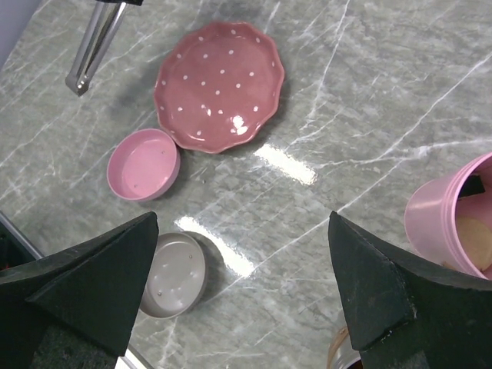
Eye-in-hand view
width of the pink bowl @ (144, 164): 112 mm
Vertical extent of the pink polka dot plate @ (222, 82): 20 mm
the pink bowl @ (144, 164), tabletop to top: 40 mm
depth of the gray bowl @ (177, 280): 422 mm
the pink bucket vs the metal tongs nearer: the pink bucket
